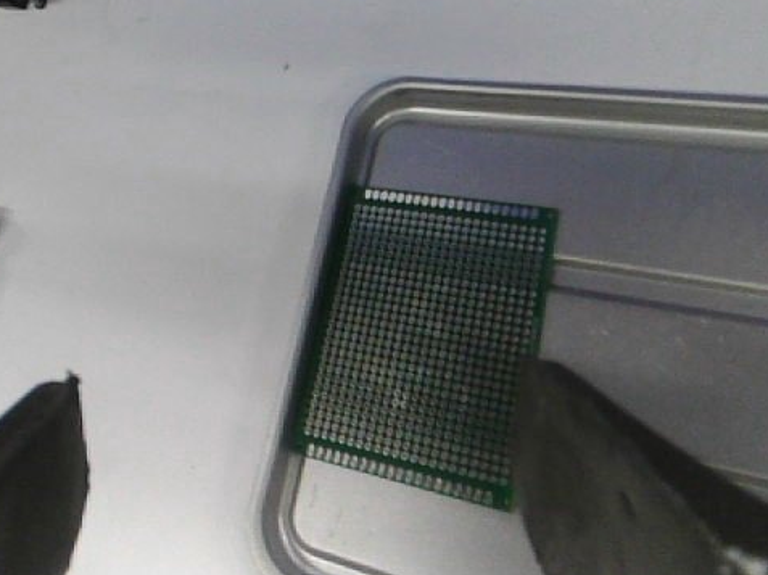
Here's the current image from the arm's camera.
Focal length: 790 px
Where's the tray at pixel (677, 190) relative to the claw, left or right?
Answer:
Right.
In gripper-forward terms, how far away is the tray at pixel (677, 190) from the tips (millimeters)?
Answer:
102 mm.
